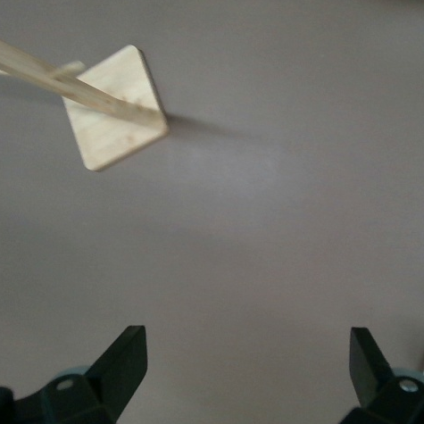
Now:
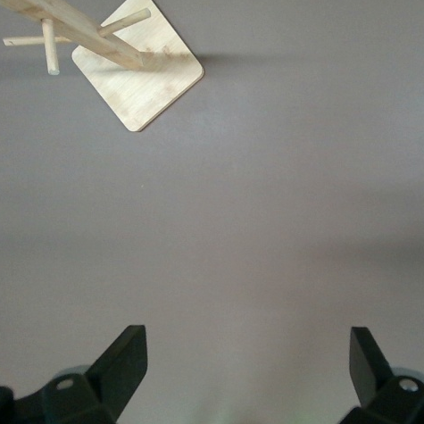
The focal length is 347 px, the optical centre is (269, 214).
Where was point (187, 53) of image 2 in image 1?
[156, 109]
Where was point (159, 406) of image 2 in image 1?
out of view
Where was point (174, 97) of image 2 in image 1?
[133, 147]
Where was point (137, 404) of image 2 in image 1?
out of view
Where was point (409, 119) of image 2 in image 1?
[362, 234]
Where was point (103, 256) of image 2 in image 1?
[30, 280]
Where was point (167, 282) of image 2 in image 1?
[76, 327]
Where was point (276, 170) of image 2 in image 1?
[208, 247]
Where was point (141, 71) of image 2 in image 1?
[112, 116]
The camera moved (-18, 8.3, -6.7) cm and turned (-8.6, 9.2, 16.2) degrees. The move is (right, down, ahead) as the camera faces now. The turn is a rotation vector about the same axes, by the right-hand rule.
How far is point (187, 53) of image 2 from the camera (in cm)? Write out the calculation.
Match in image 1: (156, 109)
Lens distortion: small
Corrected for the turn = (156, 109) rotated by (8.6, -9.2, -16.2) degrees = (46, 89)
Disparity in x = 46 - 187 = -141 px
Pixels from centre = 46 - 269 = -223 px
Depth = (focal length * move right - pixels from centre * move ahead) / disparity = (347 * (-18) - (-223) * (-6.7)) / (-141) = (-6246 - 1494.1) / (-141) = -7740.1 / (-141) = 54.9 cm
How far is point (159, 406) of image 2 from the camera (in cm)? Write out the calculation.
Match in image 1: out of view, so can't triangulate
Estimated depth ~ 67.5 cm
